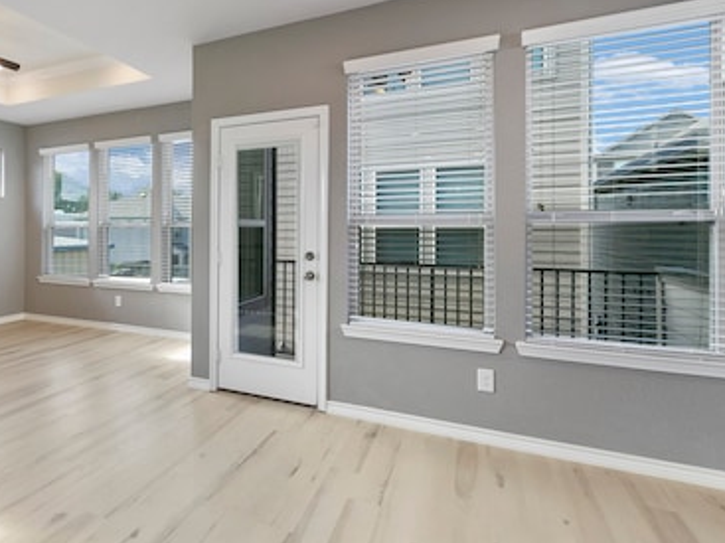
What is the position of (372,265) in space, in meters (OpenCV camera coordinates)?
(0.02, -0.06, 3.23)

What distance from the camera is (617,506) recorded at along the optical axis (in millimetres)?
2547

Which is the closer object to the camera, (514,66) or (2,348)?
(514,66)

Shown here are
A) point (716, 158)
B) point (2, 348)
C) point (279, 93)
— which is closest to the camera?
point (716, 158)

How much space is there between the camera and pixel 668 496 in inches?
106

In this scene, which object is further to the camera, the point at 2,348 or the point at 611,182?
the point at 2,348

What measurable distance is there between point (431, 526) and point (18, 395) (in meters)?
2.98

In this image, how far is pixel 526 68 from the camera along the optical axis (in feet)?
9.26

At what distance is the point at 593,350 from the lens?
2.86m

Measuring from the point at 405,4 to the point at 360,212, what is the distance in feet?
4.51

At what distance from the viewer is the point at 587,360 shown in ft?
9.41

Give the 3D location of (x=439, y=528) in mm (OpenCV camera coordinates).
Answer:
(273, 1069, 2207)

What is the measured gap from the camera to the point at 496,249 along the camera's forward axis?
9.71ft

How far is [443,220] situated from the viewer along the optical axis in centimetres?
304

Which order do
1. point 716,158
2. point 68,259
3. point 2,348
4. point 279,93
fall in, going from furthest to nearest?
1. point 68,259
2. point 2,348
3. point 279,93
4. point 716,158

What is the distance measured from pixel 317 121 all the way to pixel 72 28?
1971mm

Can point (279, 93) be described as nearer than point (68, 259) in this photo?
Yes

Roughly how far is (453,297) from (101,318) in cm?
450

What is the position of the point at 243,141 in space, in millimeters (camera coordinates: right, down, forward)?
(-924, -1001, 3304)

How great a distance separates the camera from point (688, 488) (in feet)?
9.14

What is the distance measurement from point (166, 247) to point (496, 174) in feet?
12.5

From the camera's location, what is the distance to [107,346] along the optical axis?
15.1 feet

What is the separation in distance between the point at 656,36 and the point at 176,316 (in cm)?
475
